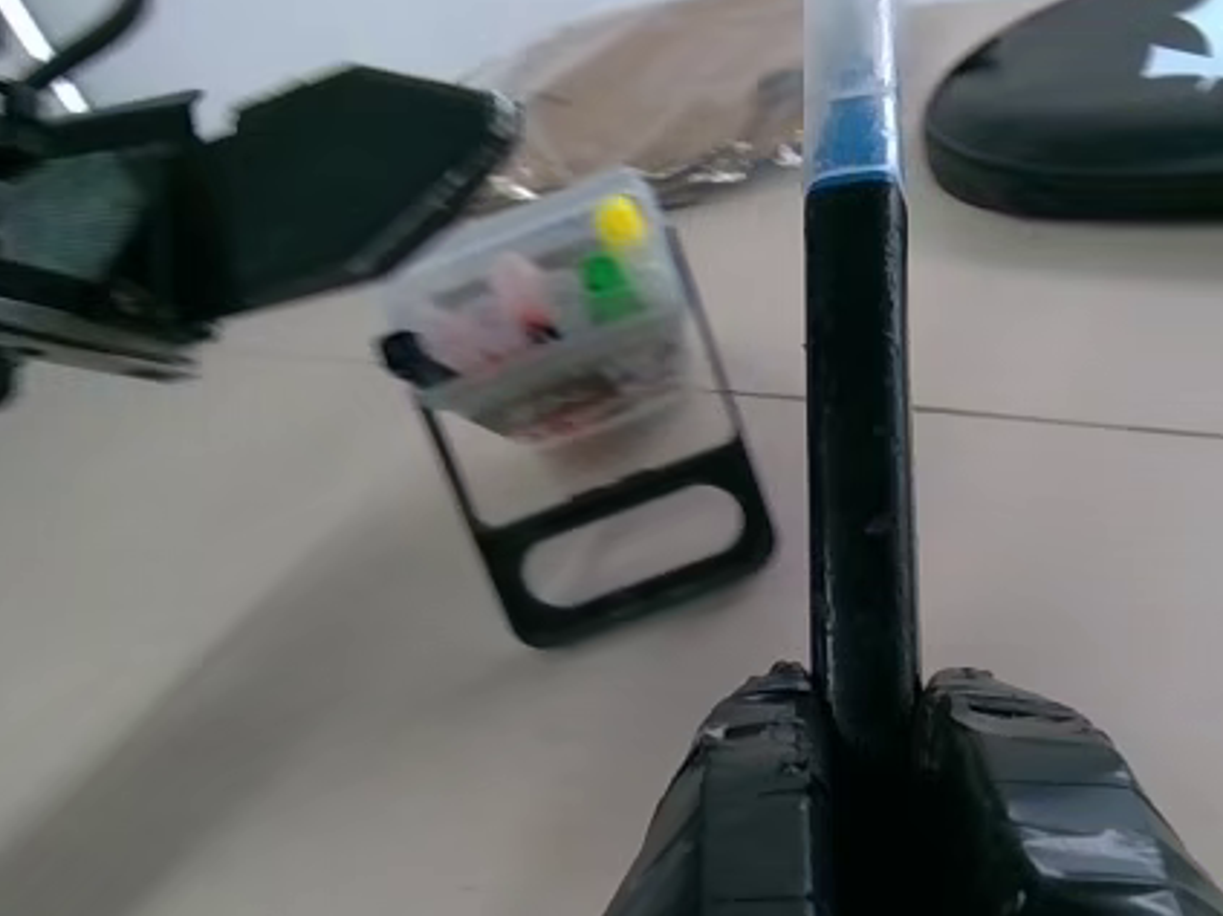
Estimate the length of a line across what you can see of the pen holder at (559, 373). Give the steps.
Actual size ≈ 10.1 cm
Opposite edges: (500, 216), (648, 611)
Apparent size = √((648 − 500)² + (611 − 216)²) = 422 px
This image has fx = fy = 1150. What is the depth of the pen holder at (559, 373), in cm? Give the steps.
Distance from the camera = focal length × actual size ÷ apparent size = 1150 × 10.1 ÷ 422 = 27.5 cm
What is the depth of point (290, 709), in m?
0.312
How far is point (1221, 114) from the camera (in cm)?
34.8
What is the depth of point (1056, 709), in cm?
8.9
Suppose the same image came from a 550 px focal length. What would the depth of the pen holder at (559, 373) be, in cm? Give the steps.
Distance from the camera = focal length × actual size ÷ apparent size = 550 × 10.1 ÷ 422 = 13.2 cm
